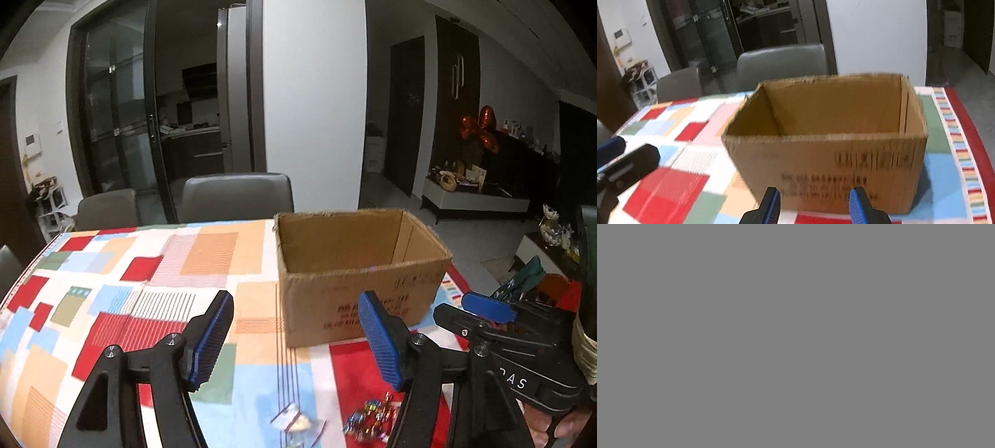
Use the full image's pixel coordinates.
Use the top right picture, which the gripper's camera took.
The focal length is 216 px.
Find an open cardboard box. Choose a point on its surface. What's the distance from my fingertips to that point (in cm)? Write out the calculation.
Where the fingertips would meet: pixel (816, 193), depth ≈ 12.9 cm
Open cardboard box: pixel (829, 159), depth ≈ 22.3 cm
Forward = object depth − fingertip depth = 22.3 − 12.9 = 9.4 cm
Right of the fingertips ≈ 1.4 cm
Down from the fingertips ≈ -1.1 cm
Straight-line distance = √(forward² + right² + down²) = √(9.4² + 1.4² + (-1.1)²) = 9.6 cm
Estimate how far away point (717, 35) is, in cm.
149.6
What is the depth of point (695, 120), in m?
0.632
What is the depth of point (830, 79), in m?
0.321
